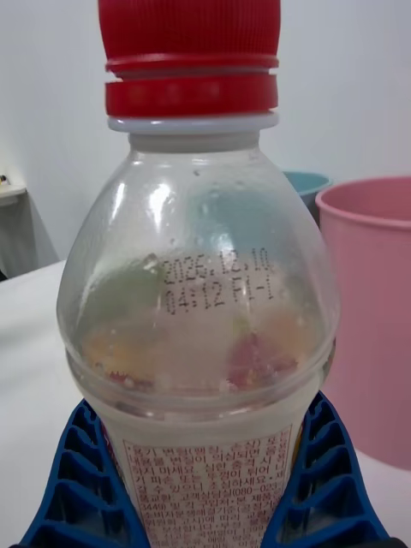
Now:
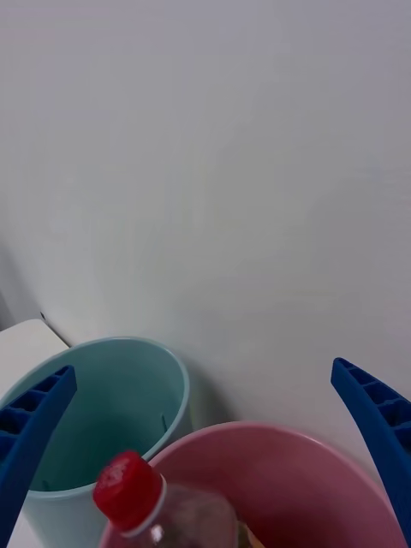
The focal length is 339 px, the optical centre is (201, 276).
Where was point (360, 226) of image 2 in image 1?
out of view
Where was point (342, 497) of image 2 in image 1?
out of view
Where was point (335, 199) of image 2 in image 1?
out of view
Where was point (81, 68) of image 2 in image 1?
out of view
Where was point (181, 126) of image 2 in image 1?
out of view
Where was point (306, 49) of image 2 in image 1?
out of view
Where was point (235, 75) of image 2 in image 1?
out of view
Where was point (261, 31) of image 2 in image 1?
out of view
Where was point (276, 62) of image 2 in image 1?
out of view
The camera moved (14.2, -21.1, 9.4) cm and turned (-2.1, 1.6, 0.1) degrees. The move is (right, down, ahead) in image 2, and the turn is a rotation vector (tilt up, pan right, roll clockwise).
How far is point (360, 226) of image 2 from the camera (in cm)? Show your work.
Same point in image 1: out of view, so can't triangulate
Estimated depth ≈ 16.4 cm
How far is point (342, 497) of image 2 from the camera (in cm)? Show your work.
Same point in image 1: out of view, so can't triangulate
Estimated depth ≈ 21.0 cm
